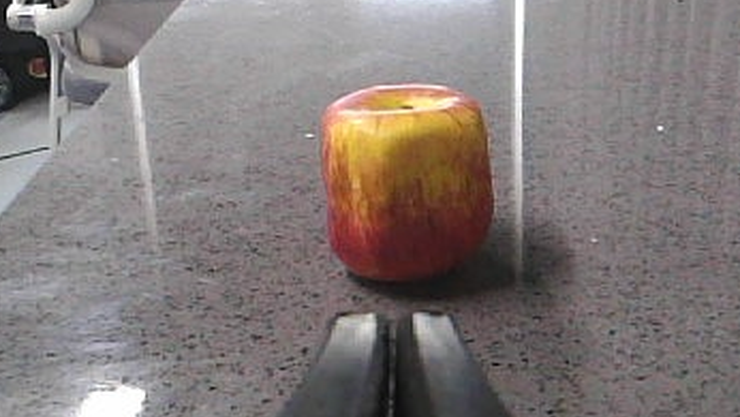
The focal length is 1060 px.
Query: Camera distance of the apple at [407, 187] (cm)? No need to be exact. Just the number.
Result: 37
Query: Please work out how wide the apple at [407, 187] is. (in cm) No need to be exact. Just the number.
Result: 6
